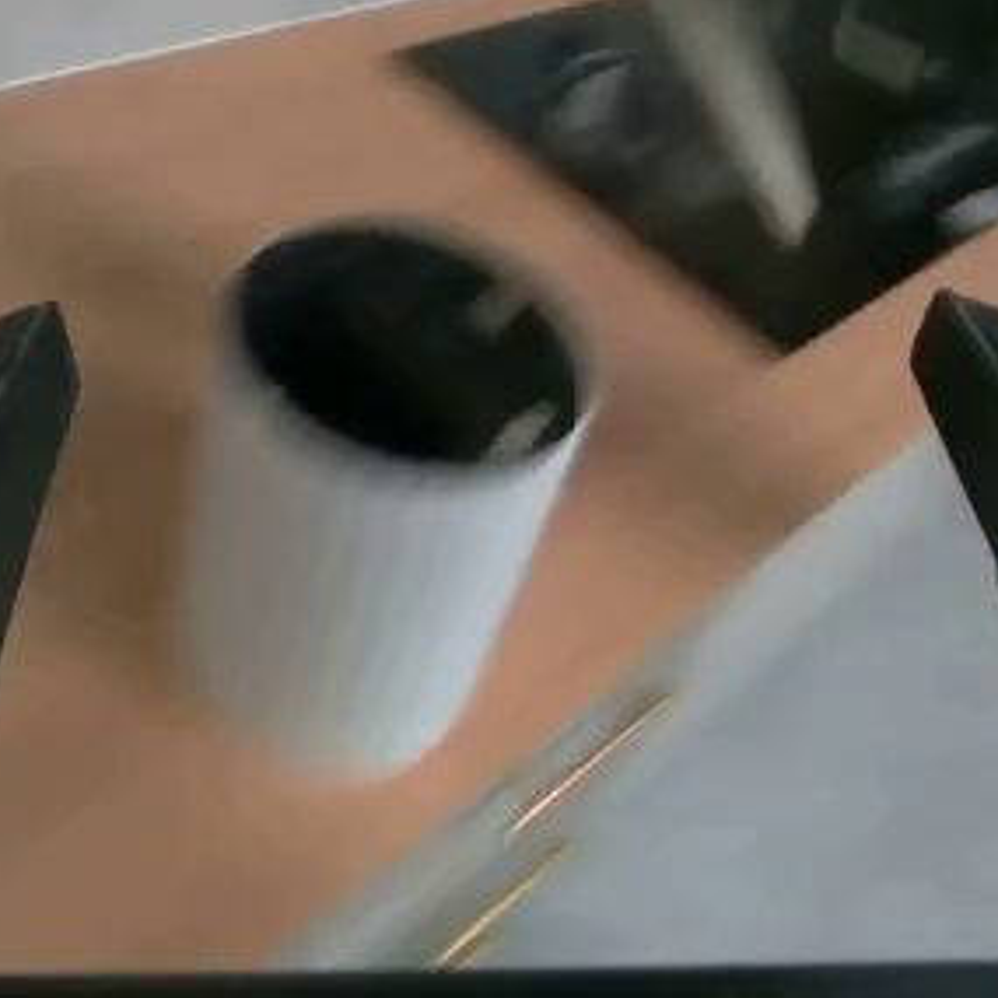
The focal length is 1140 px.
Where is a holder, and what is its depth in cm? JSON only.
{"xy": [362, 530], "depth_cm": 37.5}
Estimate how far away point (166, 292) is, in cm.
67.9
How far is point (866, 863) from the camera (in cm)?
138.5
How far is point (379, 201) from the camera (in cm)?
76.4
